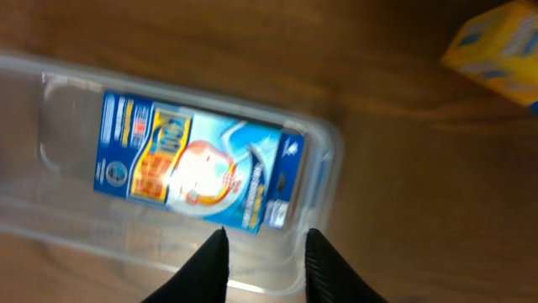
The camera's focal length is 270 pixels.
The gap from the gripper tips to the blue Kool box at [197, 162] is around 17.5 cm.
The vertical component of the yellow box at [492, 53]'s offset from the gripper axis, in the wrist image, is 5.3 cm up.
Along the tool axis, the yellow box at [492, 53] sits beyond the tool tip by 14.4 cm.
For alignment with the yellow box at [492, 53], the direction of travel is right.
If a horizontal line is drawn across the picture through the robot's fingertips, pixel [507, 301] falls below it.
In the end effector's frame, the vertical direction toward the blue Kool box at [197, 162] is down.
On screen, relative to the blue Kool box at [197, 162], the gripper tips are lower.
